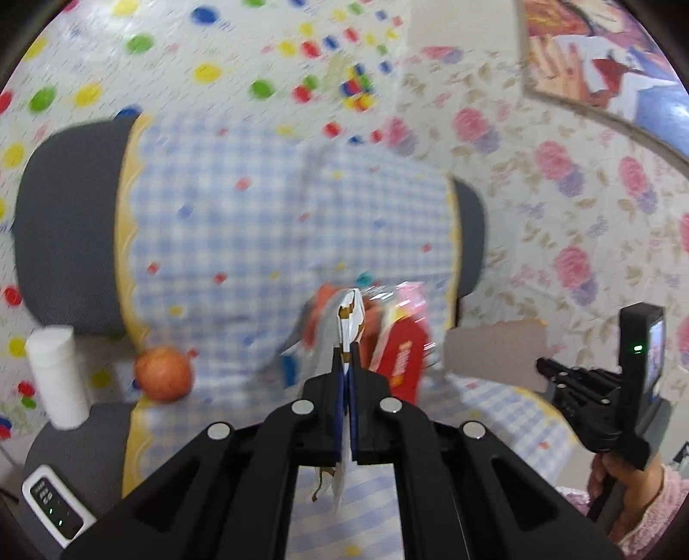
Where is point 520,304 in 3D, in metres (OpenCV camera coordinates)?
(0.469, 0.037, 0.594)

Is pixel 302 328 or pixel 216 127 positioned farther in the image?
pixel 302 328

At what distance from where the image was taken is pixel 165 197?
0.239 m

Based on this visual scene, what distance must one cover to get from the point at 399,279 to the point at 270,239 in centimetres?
23.7

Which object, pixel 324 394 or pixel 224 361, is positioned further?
pixel 224 361

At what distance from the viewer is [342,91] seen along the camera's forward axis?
53.4 centimetres

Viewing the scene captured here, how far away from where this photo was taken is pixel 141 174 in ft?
0.714

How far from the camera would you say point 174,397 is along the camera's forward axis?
0.256m

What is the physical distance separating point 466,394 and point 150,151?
21.73 inches

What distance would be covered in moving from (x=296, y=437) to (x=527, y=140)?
2.557 feet

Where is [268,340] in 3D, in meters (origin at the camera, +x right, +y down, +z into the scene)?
(-0.105, 0.070, 0.358)

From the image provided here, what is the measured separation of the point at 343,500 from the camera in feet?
0.591

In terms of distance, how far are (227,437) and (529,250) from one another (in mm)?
725

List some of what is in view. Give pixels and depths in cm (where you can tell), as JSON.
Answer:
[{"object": "white plastic bag", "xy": [351, 317], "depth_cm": 13.0}, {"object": "pink sleeve", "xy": [662, 508]}, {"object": "apple", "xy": [162, 374], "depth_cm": 24.7}, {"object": "white foam cylinder", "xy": [56, 379]}]

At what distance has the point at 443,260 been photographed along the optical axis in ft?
1.628

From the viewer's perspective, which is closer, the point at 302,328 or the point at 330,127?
the point at 302,328

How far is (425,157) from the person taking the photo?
687 millimetres

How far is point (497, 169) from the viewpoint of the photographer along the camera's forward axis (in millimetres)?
565
